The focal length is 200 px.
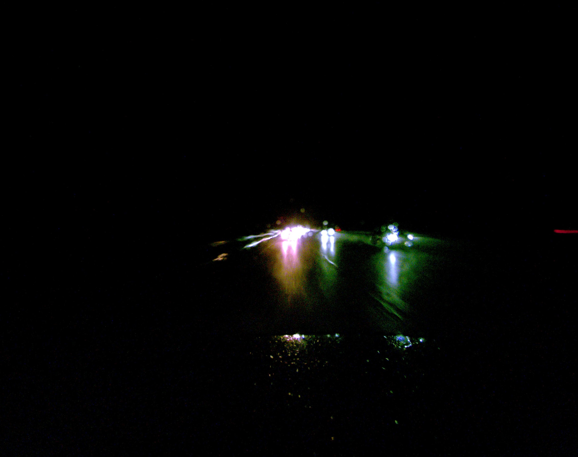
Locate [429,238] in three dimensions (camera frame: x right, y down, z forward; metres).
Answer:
(14.40, 0.78, 20.91)

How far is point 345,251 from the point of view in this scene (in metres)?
14.3

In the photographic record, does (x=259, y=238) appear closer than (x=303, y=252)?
No

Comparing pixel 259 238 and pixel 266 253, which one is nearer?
pixel 266 253

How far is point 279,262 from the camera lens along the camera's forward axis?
10248 millimetres

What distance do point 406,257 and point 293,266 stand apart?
631 centimetres

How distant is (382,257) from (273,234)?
42.7 metres

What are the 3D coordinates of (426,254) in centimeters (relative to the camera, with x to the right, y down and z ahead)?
(796, 135, 1187)

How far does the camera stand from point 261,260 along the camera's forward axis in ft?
36.5

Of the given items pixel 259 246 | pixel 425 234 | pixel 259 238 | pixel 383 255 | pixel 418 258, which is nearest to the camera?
pixel 418 258

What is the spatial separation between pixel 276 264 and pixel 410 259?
21.7ft

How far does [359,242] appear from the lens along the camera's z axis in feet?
69.0

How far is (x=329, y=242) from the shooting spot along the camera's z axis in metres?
23.1

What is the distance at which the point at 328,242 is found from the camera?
76.0 ft

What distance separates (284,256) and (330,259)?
3.15 m

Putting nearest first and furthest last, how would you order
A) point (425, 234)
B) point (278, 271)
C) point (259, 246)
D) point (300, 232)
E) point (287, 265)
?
point (278, 271) → point (287, 265) → point (259, 246) → point (425, 234) → point (300, 232)

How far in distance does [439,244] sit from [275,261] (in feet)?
48.9

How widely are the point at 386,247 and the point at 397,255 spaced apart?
15.9 ft

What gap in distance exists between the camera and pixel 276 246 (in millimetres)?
19559

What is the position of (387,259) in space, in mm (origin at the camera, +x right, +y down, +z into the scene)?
(4954, 1455, 10346)

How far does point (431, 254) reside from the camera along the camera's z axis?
11458 mm

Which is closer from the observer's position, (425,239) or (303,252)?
(303,252)

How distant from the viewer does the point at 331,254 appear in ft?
41.1
